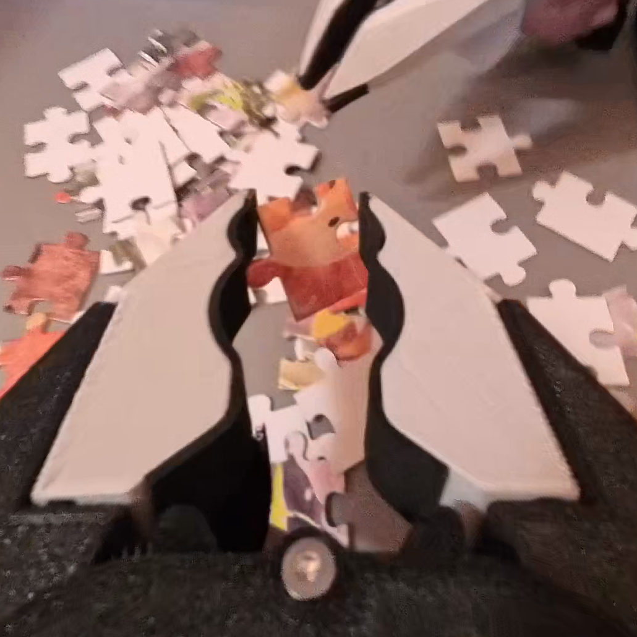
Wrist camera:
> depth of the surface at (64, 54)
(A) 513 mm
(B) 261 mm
B
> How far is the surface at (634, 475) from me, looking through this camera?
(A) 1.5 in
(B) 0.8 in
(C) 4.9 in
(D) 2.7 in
D
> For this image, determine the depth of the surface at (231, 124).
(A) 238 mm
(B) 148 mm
A
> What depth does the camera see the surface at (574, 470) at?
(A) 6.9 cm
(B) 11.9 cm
A
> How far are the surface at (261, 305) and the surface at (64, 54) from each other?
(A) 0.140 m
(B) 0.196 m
B
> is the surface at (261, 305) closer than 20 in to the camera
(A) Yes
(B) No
A
